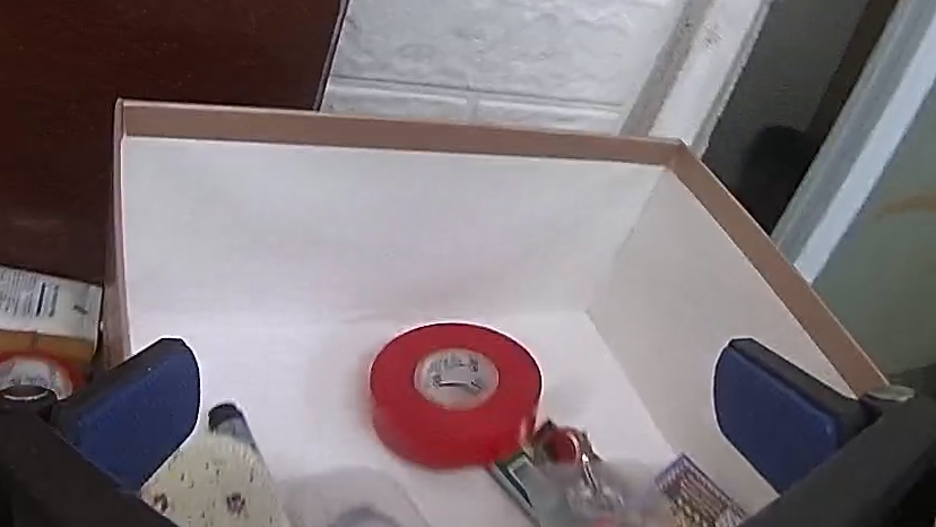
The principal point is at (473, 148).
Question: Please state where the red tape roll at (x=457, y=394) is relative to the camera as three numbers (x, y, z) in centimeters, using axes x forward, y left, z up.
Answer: (34.5, 0.0, -10.5)

